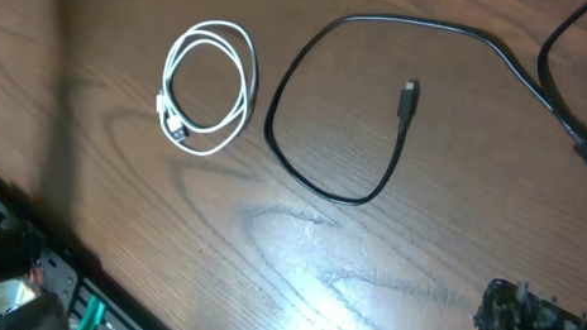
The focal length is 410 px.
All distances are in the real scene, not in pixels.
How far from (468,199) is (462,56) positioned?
105 millimetres

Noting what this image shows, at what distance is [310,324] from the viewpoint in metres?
0.366

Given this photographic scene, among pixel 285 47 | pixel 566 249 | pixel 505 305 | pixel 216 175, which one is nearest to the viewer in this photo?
pixel 505 305

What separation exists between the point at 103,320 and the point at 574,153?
0.472 meters

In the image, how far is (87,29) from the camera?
18.28 inches

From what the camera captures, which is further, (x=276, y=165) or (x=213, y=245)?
(x=213, y=245)

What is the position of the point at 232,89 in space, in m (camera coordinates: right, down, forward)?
(-0.059, -0.072, 0.391)

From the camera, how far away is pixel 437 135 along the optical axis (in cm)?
32.2

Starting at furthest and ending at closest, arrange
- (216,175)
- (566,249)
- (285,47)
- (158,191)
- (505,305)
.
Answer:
(158,191) > (216,175) > (285,47) > (566,249) > (505,305)

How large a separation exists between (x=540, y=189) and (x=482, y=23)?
124mm

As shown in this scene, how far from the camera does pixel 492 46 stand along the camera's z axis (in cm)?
30.4

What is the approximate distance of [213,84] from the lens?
399 millimetres

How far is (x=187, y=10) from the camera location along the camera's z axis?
0.409 meters

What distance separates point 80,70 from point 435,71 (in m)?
0.392

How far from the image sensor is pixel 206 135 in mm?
404

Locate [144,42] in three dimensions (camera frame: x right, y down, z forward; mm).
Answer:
(-159, -131, 431)

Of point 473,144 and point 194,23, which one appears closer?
point 473,144

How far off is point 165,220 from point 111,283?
117 mm

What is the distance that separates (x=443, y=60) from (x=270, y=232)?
0.203m

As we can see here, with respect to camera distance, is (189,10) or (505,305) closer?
(505,305)

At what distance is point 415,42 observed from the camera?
326 millimetres

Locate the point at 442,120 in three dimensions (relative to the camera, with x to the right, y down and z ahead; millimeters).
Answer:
(111, -33, 320)

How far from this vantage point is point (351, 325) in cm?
35.1
